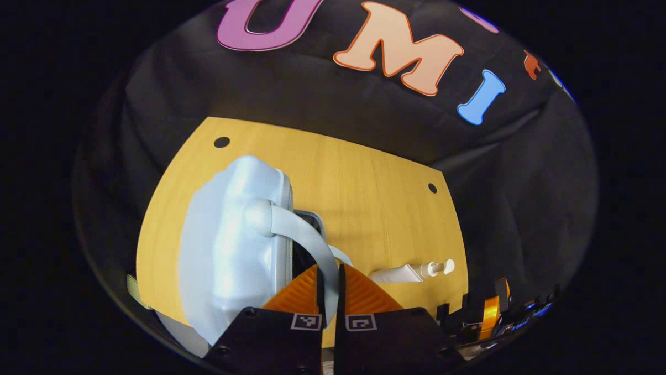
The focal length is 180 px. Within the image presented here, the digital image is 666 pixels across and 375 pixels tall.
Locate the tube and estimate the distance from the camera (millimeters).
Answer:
(396, 275), 292 millimeters

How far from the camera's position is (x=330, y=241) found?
432 mm

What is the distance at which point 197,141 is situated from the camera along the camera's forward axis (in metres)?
0.461

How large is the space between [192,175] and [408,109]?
0.715 m

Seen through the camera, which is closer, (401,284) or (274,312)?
(274,312)

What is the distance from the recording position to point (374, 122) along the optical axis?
57.3 cm

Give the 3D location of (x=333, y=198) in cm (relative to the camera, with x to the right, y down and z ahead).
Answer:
(0.0, 3.7, 51.2)

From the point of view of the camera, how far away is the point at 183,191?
0.363 meters

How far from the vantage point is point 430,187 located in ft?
2.345

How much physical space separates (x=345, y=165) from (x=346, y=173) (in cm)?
4.0

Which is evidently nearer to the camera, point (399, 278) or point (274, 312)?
point (274, 312)

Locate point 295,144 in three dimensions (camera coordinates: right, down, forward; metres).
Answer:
(-0.130, -0.170, 0.589)

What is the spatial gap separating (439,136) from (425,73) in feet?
1.059

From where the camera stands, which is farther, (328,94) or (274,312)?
(328,94)

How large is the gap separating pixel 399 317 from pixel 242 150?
0.590 meters

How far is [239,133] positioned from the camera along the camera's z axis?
541mm

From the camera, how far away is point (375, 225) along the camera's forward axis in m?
0.504

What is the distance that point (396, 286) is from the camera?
15.61 inches
